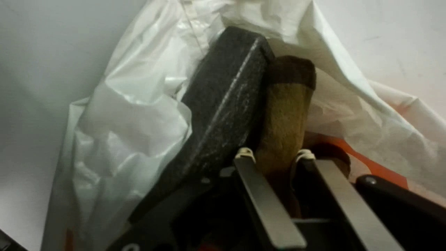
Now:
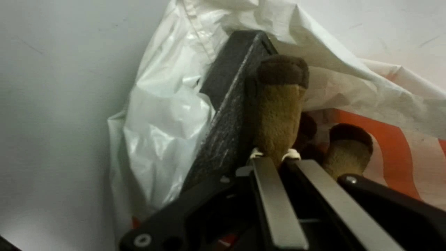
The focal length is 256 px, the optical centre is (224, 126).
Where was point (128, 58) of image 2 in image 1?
[109, 34]
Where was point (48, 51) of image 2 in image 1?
[24, 12]
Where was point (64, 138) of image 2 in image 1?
[36, 111]
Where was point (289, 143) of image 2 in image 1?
moved
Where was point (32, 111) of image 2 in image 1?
[4, 76]
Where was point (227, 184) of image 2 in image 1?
on the gripper
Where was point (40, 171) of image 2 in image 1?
[10, 141]
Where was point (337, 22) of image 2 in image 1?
[350, 31]
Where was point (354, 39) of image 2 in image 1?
[367, 55]
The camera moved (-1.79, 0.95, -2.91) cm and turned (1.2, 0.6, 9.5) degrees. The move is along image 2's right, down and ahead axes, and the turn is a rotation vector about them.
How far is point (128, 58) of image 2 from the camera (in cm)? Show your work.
Match in image 1: (109, 34)
Lens distortion: small
Corrected for the turn = (109, 34) rotated by (-1.2, -0.6, -9.5) degrees = (93, 60)
Shift in x = 93 - 128 = -35 px
Pixels from centre = 93 - 224 = -131 px
Depth = (focal length · move right - pixels from centre · move ahead) / shift = (256 · (-1.79) - (-131) · (-2.91)) / (-35) = (-458.24 - 381.21) / (-35) = -839.45 / (-35) = 24.0 cm
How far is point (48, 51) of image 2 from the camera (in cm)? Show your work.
Match in image 1: (24, 12)
Lens distortion: small
Corrected for the turn = (24, 12) rotated by (-1.2, -0.6, -9.5) degrees = (6, 52)
Shift in x = 6 - 48 = -42 px
Pixels from centre = 6 - 224 = -218 px
Depth = (focal length · move right - pixels from centre · move ahead) / shift = (256 · (-1.79) - (-218) · (-2.91)) / (-42) = (-458.24 - 634.38) / (-42) = -1092.62 / (-42) = 26.0 cm
